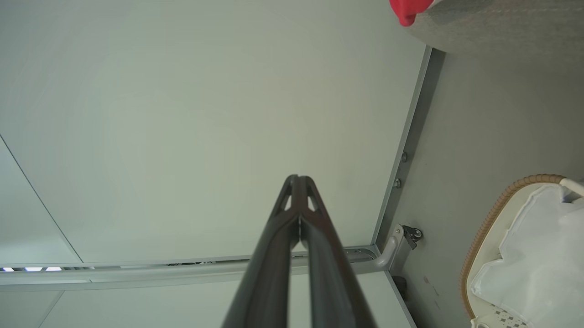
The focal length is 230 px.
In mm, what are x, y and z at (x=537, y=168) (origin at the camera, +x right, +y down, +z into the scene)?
(455, 10, 393)

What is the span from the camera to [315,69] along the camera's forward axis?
58.3 cm

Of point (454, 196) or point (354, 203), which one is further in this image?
point (354, 203)

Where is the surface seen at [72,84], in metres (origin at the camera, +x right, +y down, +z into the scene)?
(-0.539, -0.191, 0.523)

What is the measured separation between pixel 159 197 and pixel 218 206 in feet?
0.62

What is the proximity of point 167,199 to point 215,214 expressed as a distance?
15.9 centimetres

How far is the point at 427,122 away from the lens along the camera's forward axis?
27.36 inches

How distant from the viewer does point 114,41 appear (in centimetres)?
49.8

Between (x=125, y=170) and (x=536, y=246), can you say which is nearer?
(x=536, y=246)

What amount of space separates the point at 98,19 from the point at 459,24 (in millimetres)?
675

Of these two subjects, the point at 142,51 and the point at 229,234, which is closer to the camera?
the point at 142,51

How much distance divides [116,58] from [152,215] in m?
0.49

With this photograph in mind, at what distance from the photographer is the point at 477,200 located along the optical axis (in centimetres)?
52.3

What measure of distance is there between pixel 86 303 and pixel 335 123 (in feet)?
3.12

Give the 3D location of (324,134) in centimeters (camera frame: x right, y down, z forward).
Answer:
(9.9, -8.6, 67.4)

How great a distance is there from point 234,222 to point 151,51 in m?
0.57

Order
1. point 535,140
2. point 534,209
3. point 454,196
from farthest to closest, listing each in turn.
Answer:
point 454,196 > point 535,140 > point 534,209

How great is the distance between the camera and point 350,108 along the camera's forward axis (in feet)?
2.11

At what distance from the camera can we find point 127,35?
0.50m

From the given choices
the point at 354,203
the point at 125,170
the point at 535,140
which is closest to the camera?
the point at 535,140

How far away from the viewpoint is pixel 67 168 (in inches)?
24.36

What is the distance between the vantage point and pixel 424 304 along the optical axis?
71.6 cm

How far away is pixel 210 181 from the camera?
0.71 meters
